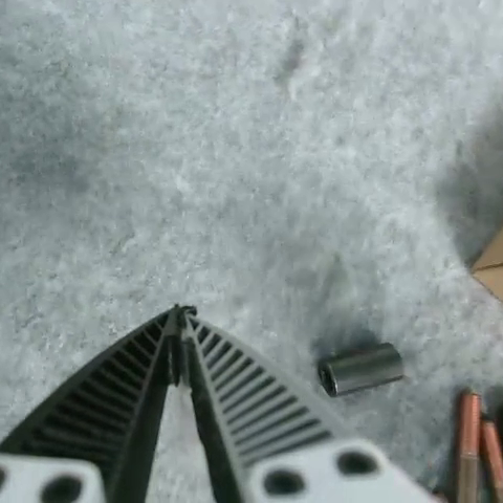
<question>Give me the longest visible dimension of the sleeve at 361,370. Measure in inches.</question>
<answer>Somewhere around 1.4 inches.</answer>
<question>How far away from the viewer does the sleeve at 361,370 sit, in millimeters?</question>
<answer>203 millimeters from the camera.</answer>
